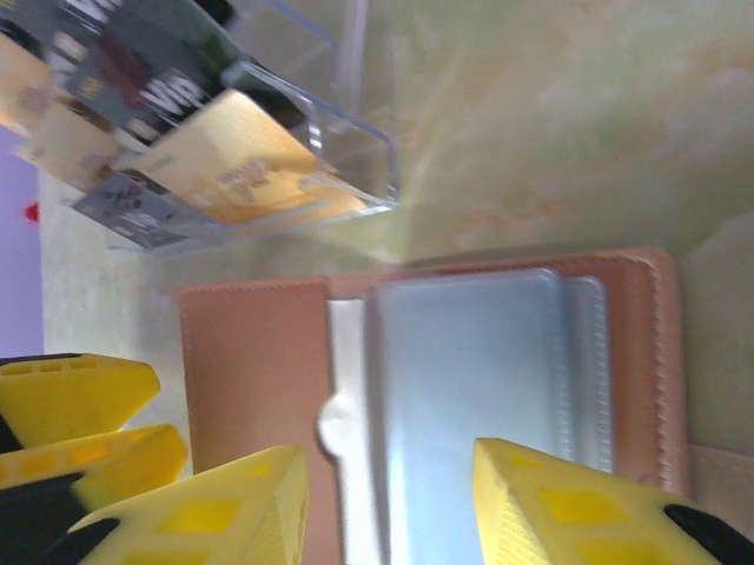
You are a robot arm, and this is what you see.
- Sweeping sideways from the photo's centre, which direction gets you to the black card at (x=130, y=71) before you hit the edge, right or left?
[a] right [b] left
- b
- With the camera turning rightward, would whatever is at the centre of the current view leave the shot earlier or later than the gold card at (x=242, y=165)?
[a] earlier [b] later
- b
